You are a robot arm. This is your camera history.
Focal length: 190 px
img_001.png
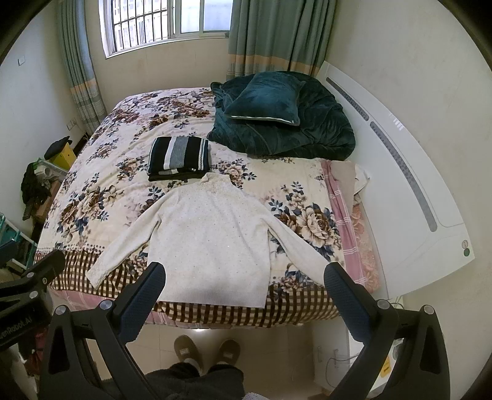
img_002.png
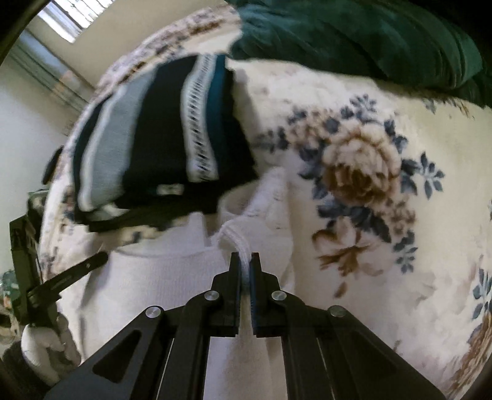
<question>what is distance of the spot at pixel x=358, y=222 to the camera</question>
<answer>14.5 centimeters</answer>
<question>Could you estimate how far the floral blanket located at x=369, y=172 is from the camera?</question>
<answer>15.1 centimeters</answer>
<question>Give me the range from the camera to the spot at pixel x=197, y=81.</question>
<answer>17.6 centimeters</answer>
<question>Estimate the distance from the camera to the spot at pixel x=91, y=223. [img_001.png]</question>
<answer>65.1 centimeters</answer>
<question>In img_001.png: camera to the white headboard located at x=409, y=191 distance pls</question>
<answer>59.7 centimeters</answer>
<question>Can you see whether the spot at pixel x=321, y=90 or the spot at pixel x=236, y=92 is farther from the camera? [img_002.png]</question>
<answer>the spot at pixel x=236, y=92</answer>
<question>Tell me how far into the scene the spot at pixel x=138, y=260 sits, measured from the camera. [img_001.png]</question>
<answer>60.5 centimeters</answer>
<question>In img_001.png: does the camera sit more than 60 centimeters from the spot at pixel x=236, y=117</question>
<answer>yes</answer>
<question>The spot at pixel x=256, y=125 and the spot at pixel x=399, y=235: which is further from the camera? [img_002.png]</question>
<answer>the spot at pixel x=256, y=125</answer>
